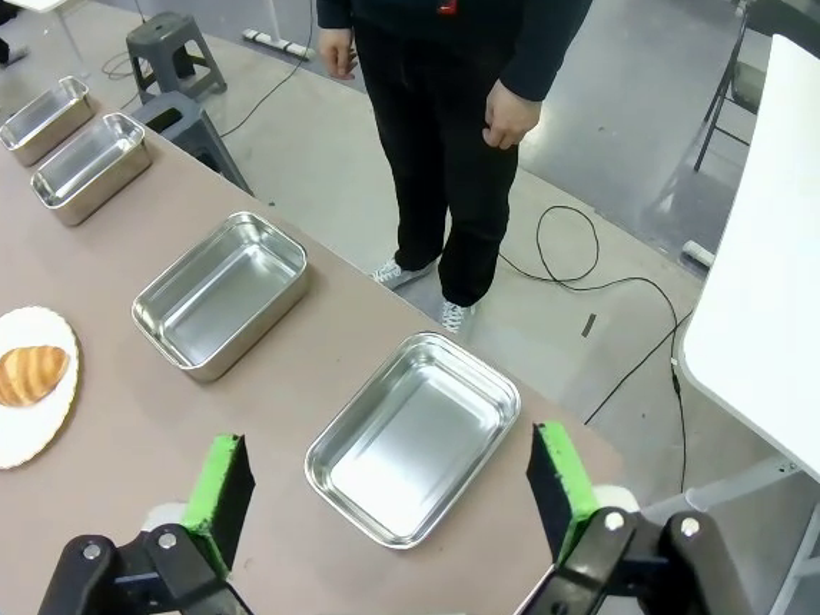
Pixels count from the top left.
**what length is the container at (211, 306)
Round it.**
8 in

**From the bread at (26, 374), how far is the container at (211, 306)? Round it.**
10 in

